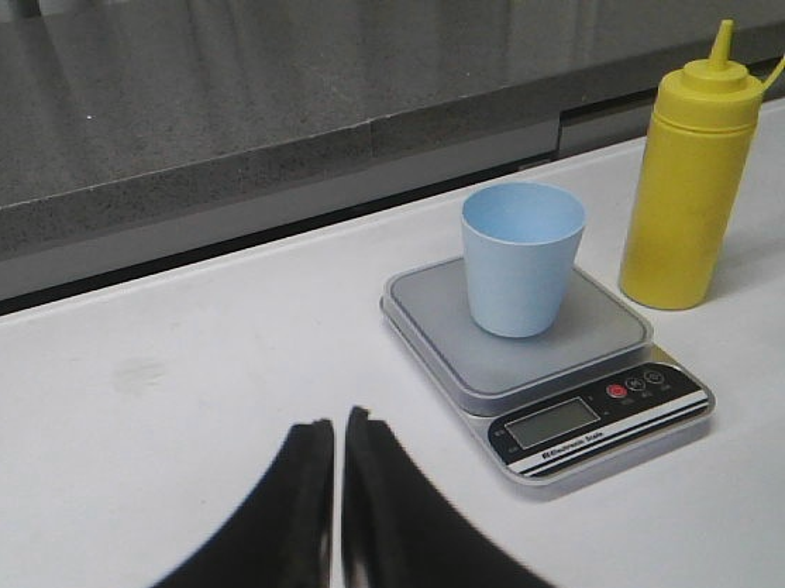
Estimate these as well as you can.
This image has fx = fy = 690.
### What's the camera depth reading for the cup @ 522,261, in millimetres?
Seen from the camera, the cup @ 522,261 lies at a depth of 409 millimeters.

### I'm curious how long the cup @ 522,261 is. Measure in millimetres.
The true length of the cup @ 522,261, not its pixel size, is 101 millimeters.

### How much is the width of the cup @ 522,261, in millimetres?
The width of the cup @ 522,261 is 66 millimeters.

### What's the distance to the scale @ 544,368 from the camera position, in millimetres?
The depth of the scale @ 544,368 is 437 millimeters.

